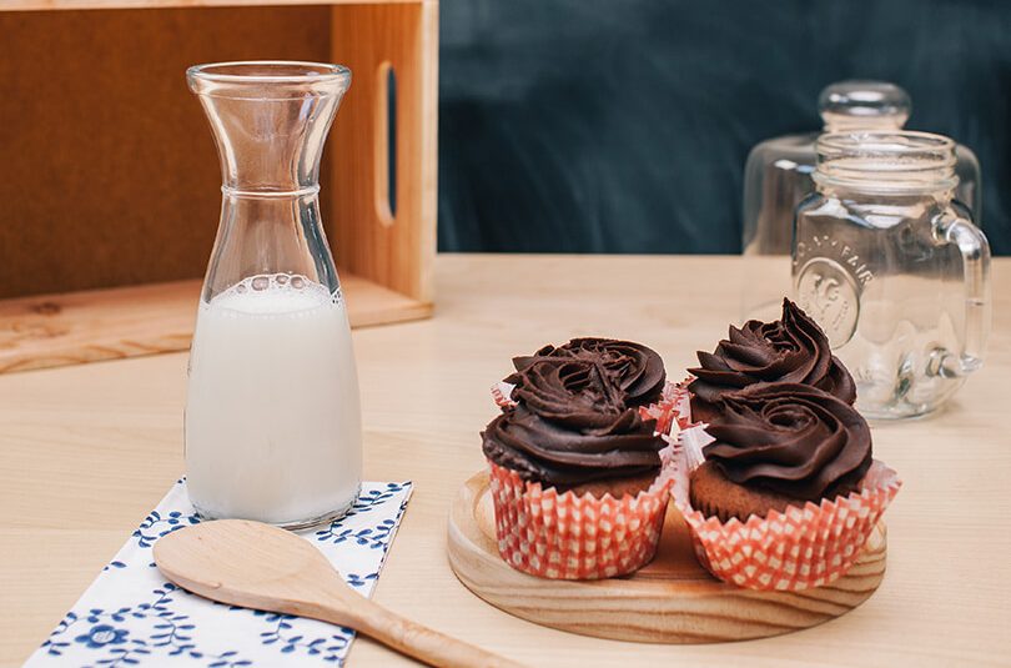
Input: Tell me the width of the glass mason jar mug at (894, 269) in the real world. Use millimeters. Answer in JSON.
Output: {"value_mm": 98}
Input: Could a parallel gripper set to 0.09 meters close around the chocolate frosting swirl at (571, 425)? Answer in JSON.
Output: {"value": true}
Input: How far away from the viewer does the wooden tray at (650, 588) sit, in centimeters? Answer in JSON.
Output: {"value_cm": 74.3}
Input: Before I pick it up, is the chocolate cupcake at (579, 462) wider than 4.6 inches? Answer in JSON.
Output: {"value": false}
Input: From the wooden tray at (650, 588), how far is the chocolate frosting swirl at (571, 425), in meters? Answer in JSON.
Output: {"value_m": 0.067}
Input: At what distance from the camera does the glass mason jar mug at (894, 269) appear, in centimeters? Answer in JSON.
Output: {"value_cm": 98.8}
